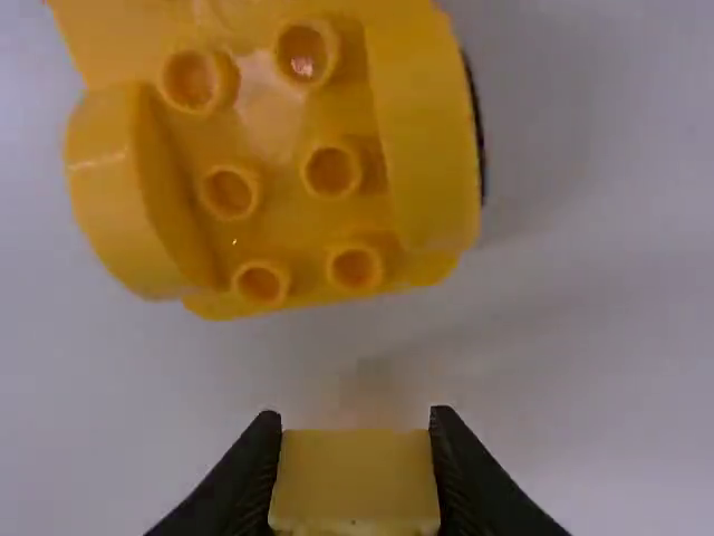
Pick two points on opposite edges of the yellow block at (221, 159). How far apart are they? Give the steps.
Actual size ≈ 5.4 cm
Edges: (66, 159), (476, 159)
Size in the image = 476 - 66 = 410 px
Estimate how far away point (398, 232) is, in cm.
6.3
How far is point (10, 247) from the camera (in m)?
0.100
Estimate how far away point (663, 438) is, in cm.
11.9
